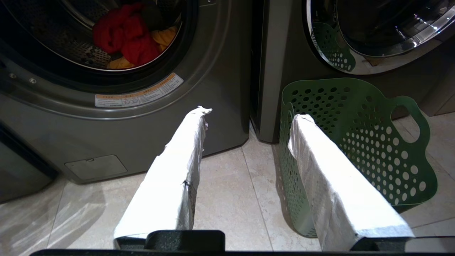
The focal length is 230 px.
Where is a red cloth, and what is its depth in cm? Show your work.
Position in the image: (121, 30)
Opposite edges: (99, 47), (147, 29)
Size in pixels = sqrt((147 - 99)^2 + (47 - 29)^2) = 51 px
Physical size ≈ 14.7 cm
Depth = focal length * physical size / size in pixels = 230 * 14.7 / 51 = 66.3 cm
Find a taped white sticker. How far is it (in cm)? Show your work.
Position in the image: (130, 100)
Opposite edges: (95, 106), (183, 81)
Size in pixels = sqrt((183 - 95)^2 + (106 - 81)^2) = 91 px
Physical size ≈ 23.6 cm
Depth = focal length * physical size / size in pixels = 230 * 23.6 / 91 = 59.6 cm
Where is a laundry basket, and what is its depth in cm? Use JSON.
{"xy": [348, 107], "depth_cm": 71.5}
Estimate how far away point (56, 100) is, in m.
0.56
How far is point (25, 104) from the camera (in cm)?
53.6
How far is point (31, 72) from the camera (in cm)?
51.3
